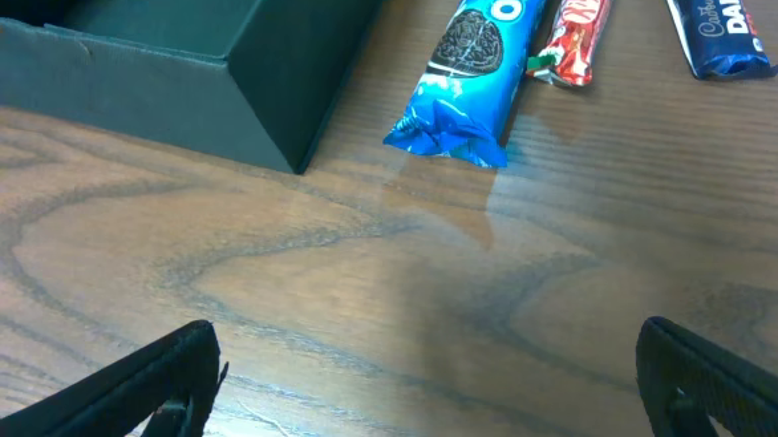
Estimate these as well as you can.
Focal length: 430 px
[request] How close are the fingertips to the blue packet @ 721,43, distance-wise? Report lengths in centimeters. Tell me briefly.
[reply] It measures 21.9 cm.
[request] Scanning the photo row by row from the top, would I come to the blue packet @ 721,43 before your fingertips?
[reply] Yes.
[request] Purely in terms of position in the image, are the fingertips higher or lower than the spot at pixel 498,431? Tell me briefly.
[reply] In the image, the fingertips appear higher than the spot at pixel 498,431.
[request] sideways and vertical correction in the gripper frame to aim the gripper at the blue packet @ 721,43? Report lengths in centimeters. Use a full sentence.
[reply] The gripper should go 14.8 cm to the right and 5.2 cm up.
